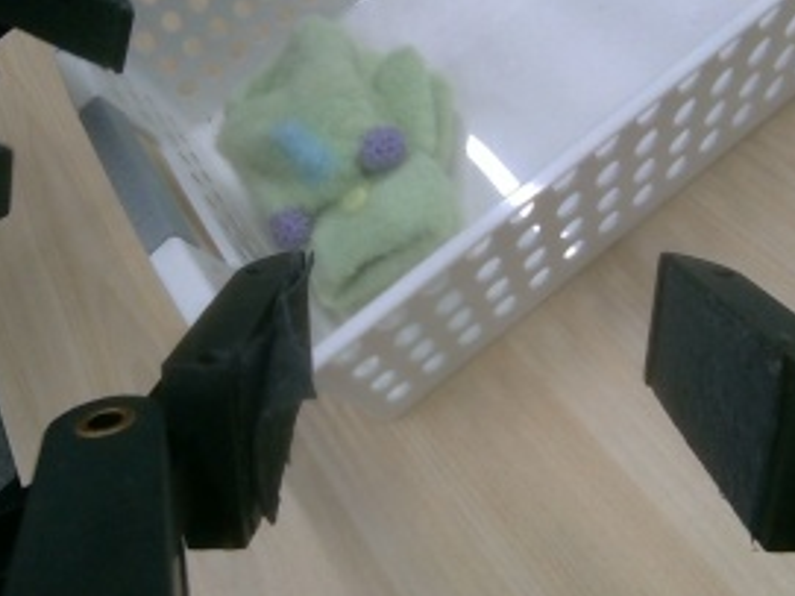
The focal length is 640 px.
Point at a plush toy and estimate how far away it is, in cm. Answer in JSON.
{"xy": [338, 136], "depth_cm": 22.5}
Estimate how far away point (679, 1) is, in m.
0.272
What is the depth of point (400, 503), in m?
0.215
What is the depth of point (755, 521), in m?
0.073
